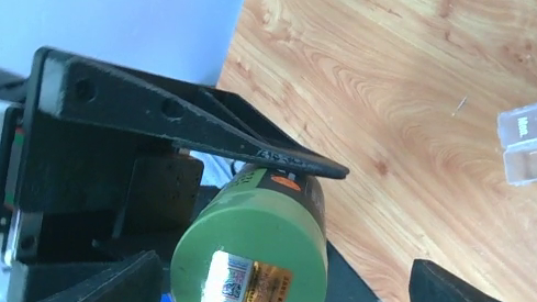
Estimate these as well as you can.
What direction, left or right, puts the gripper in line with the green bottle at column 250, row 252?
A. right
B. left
B
